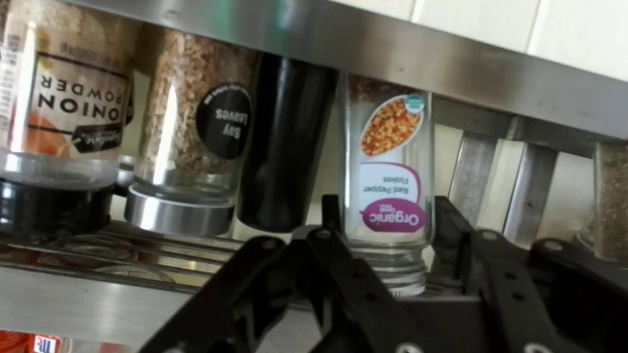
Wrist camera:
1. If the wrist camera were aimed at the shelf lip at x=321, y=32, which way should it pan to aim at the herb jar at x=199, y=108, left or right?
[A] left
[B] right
A
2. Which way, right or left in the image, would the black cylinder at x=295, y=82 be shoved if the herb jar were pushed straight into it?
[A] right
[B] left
A
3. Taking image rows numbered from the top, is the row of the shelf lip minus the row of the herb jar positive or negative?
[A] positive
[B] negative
B
